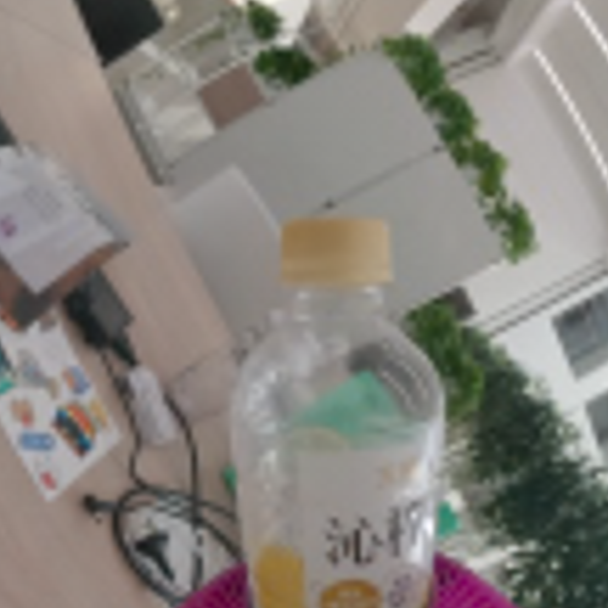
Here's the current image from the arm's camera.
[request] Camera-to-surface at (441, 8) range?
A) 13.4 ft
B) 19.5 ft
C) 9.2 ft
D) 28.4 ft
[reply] B
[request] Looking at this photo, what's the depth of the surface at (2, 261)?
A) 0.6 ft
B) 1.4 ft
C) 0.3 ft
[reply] B
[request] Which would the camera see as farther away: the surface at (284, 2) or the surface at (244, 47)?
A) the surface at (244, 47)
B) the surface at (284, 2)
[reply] B
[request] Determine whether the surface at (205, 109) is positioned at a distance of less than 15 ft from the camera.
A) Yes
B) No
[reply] A
